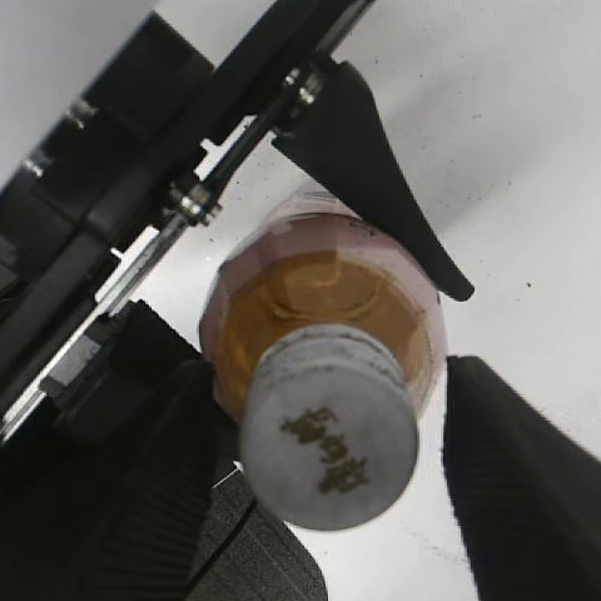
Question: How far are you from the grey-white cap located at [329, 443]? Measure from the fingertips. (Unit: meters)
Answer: approx. 0.022 meters

